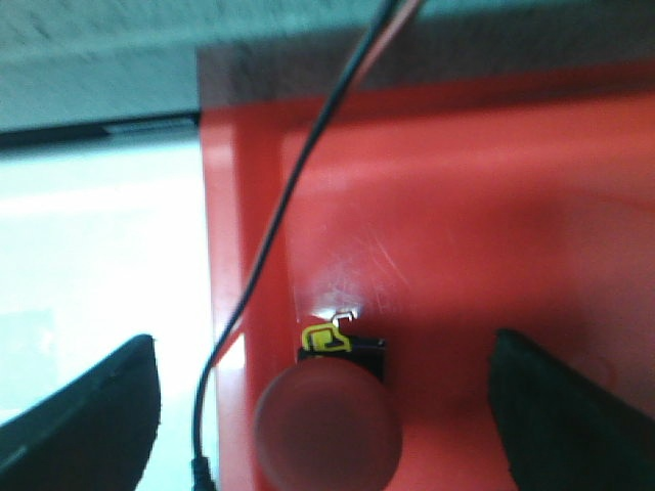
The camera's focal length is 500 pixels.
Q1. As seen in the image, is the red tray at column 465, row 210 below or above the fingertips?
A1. above

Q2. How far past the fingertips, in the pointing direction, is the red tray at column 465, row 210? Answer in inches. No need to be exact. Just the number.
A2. 4

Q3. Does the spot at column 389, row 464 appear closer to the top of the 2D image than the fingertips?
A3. no

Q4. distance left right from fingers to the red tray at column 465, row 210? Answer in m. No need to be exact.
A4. right by 0.05

